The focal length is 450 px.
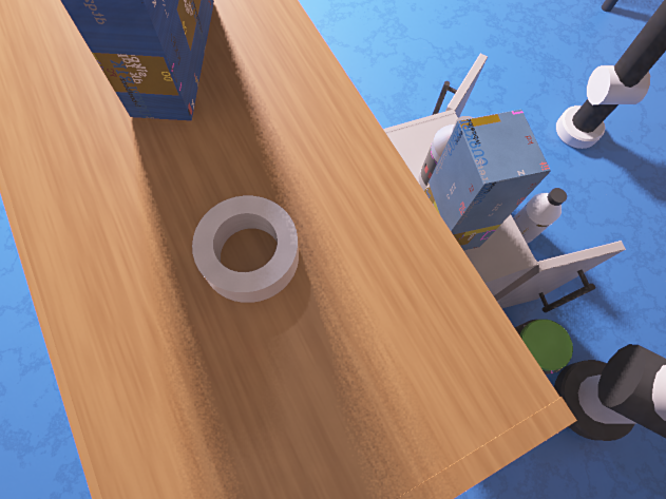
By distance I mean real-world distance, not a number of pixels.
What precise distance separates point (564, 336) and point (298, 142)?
0.638m

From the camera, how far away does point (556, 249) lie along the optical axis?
3.079 feet

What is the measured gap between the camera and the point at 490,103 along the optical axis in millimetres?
1069

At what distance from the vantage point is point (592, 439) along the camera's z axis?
0.794 m

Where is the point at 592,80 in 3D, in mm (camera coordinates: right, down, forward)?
(531, -345, 922)

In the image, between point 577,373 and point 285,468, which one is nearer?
point 285,468

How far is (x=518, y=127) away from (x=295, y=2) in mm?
265

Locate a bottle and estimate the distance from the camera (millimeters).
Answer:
(539,213), 833 millimeters

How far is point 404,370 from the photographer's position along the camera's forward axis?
224 mm

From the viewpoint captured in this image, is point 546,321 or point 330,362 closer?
point 330,362

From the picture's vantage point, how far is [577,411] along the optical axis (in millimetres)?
789

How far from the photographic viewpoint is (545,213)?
0.828m

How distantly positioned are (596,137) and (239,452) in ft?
3.515

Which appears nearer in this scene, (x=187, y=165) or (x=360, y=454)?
(x=360, y=454)

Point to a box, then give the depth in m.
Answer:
(486, 174), 0.437 m

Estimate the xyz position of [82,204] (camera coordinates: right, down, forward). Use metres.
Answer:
(-0.139, -0.025, 0.250)

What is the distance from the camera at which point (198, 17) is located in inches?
10.84

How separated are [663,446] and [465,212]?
674 mm

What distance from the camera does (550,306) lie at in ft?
2.609
